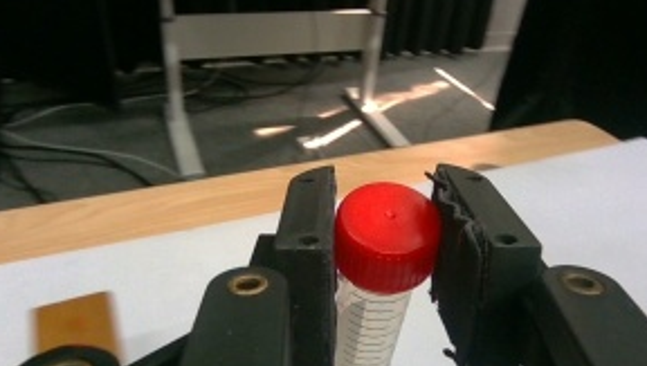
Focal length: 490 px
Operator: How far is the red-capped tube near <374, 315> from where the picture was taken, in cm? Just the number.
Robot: 9.9
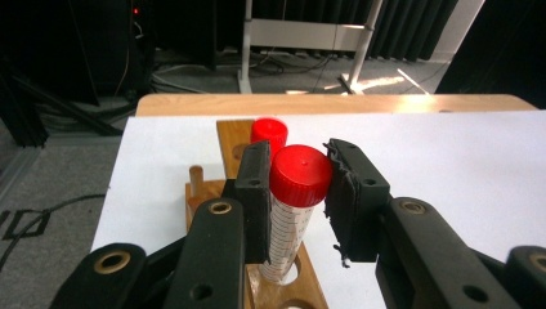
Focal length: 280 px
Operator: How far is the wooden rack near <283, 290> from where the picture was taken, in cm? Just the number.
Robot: 13.5
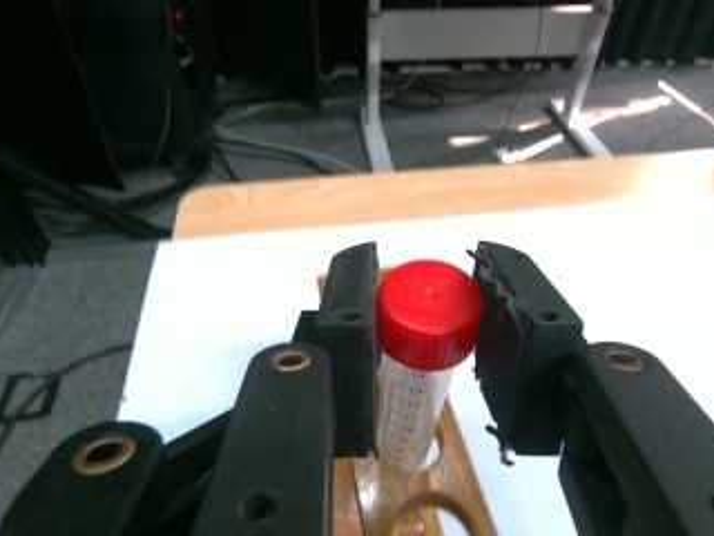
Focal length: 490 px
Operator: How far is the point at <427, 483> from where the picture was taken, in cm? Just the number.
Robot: 13.5
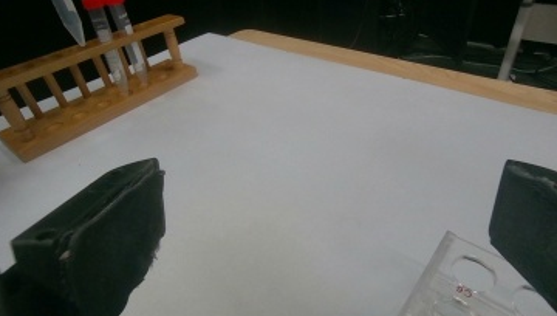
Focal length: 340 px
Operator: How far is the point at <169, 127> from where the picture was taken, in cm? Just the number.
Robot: 39.4
